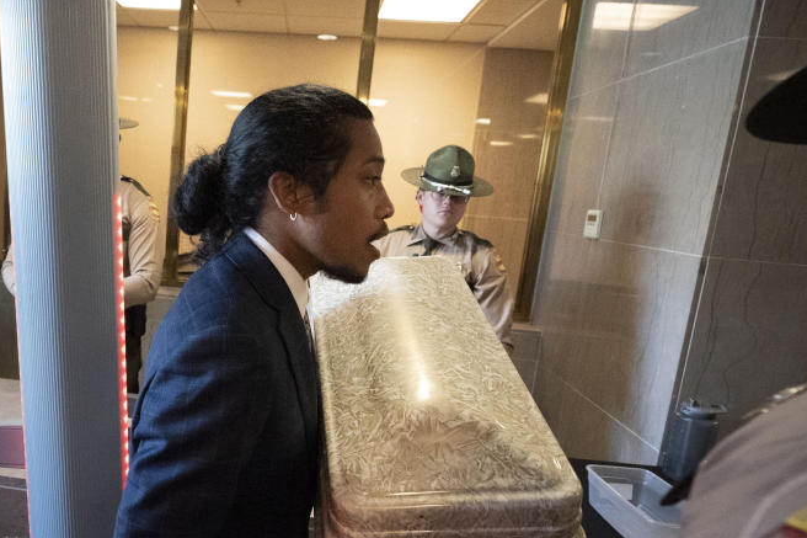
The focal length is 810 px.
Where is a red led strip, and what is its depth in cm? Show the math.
Position in the image: (121, 345)
Edges: (116, 192), (123, 485)
Span in the image = √((123 - 116)² + (485 - 192)²) = 293 px
Physical span ≈ 54.2 cm
Distance from the camera = focal length × physical span / span in the image = 810 × 54.2 / 293 = 149.8 cm
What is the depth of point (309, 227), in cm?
127.6
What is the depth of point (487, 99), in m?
3.79
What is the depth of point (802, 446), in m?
0.76
